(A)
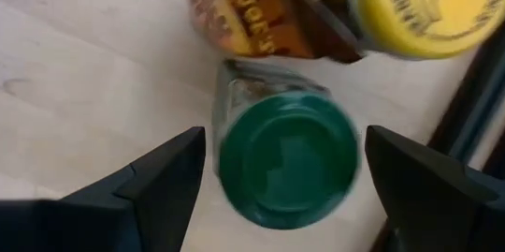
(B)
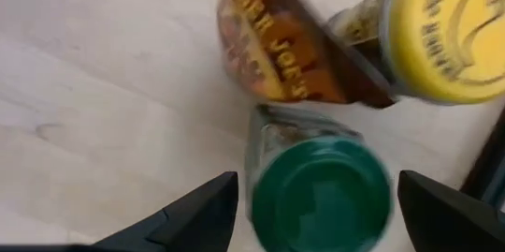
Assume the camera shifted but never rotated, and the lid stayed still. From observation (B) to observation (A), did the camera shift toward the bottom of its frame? yes
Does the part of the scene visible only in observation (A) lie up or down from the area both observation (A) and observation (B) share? down
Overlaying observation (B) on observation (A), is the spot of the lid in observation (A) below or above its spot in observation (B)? above
